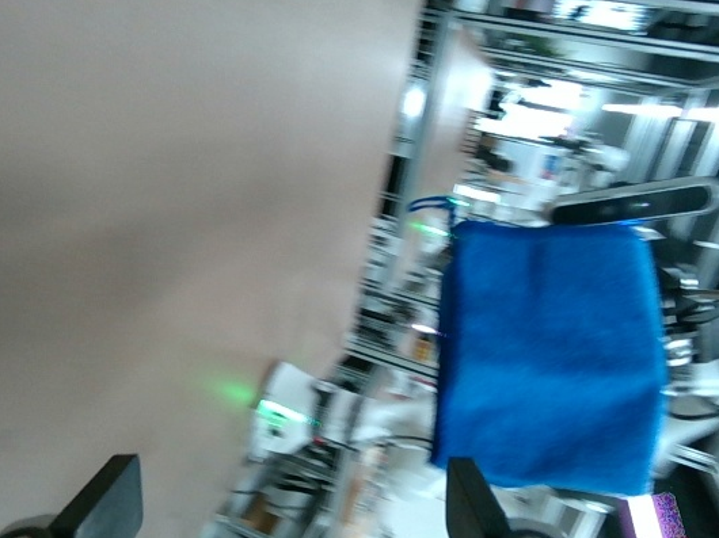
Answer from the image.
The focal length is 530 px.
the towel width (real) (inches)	4.2
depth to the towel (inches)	10.2
